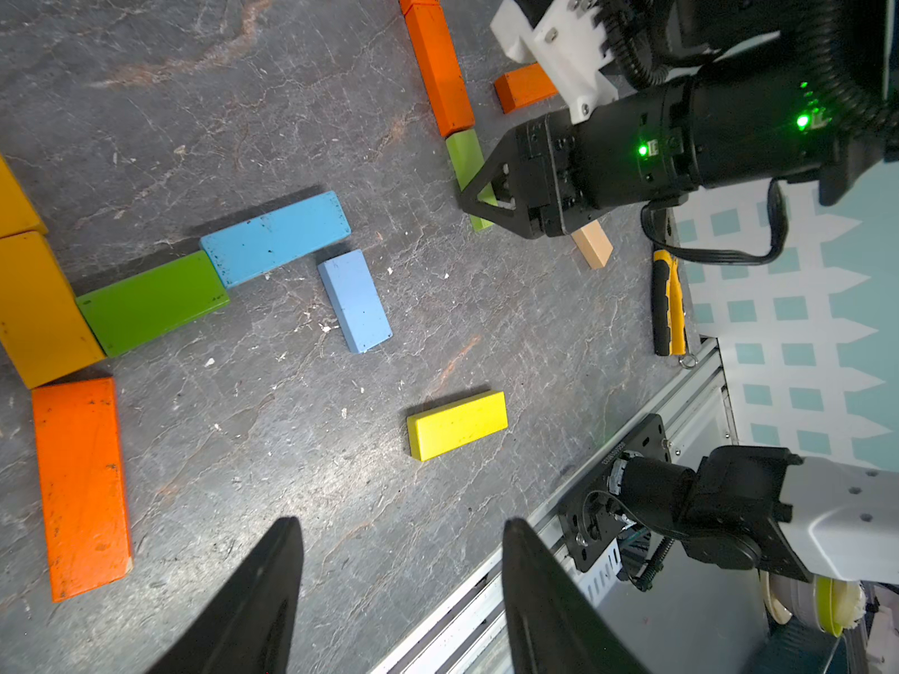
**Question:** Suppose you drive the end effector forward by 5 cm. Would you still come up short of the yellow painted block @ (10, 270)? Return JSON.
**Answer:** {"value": true}

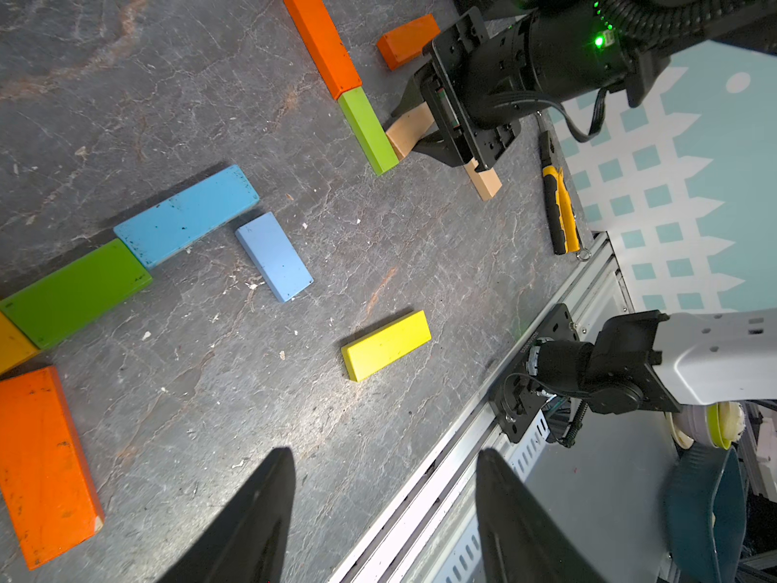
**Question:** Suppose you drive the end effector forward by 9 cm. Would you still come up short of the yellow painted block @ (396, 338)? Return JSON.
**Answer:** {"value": true}

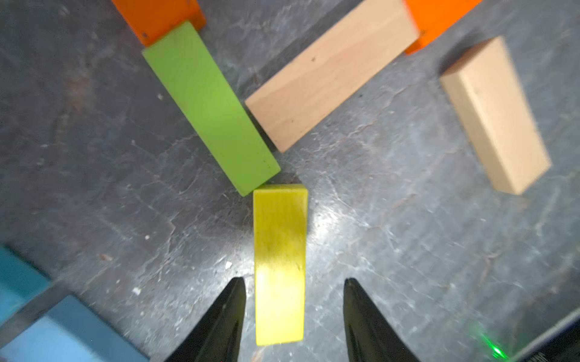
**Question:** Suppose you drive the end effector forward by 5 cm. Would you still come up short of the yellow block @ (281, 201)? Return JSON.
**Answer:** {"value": false}

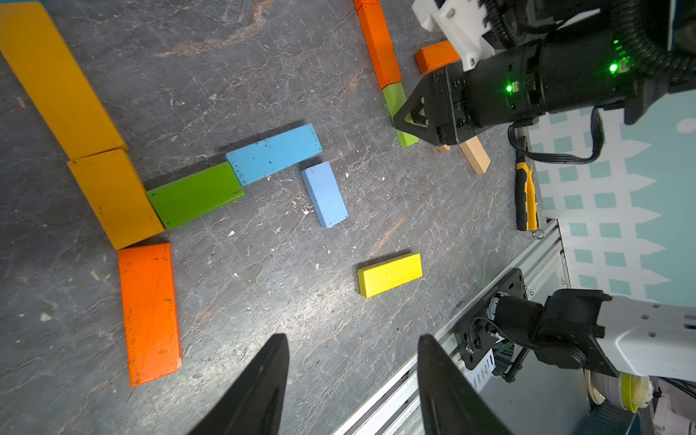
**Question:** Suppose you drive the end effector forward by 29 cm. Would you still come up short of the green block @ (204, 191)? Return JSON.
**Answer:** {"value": false}

